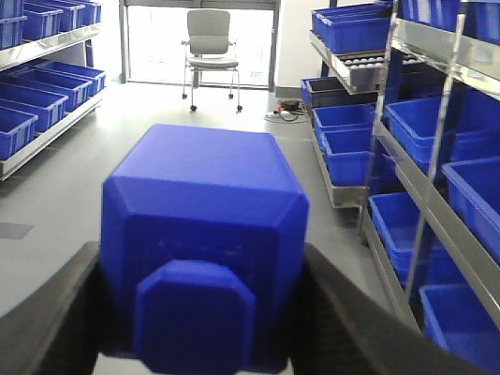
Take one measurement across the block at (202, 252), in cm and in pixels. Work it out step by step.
Physical size ≈ 4.5 cm
Opposite edges: (101, 240), (301, 264)
Size in the image = √((301 - 101)² + (264 - 240)²) = 201 px
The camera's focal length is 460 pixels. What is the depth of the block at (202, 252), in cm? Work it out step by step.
Distance from the camera = focal length × physical size / size in the image = 460 × 4.5 / 201 = 10.3 cm
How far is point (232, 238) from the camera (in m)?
0.09
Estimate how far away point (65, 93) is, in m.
3.25
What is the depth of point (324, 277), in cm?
9.9
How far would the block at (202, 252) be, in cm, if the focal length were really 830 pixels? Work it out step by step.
Distance from the camera = focal length × physical size / size in the image = 830 × 4.5 / 201 = 18.6 cm
